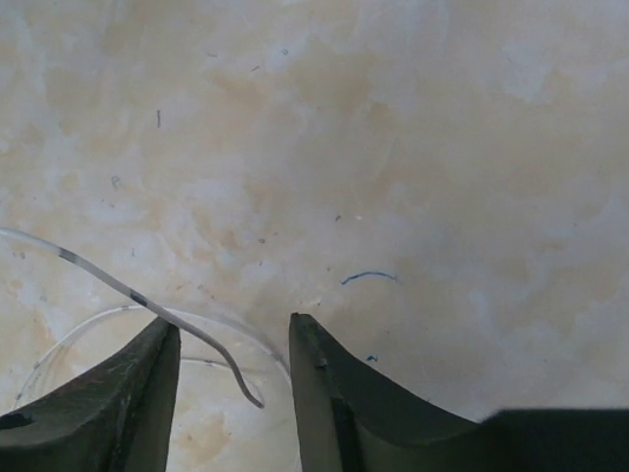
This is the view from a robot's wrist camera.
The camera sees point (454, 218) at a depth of 17.5 cm.
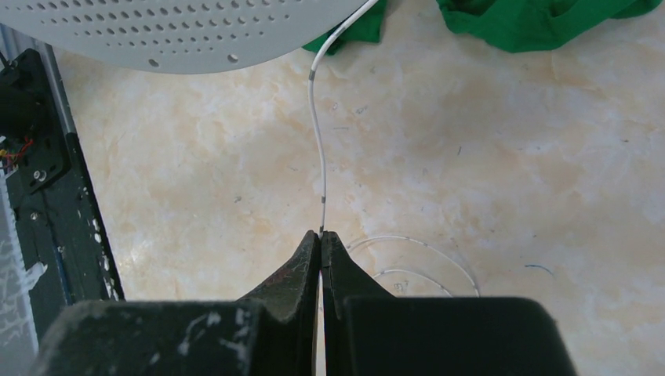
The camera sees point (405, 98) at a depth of 29.2 cm.
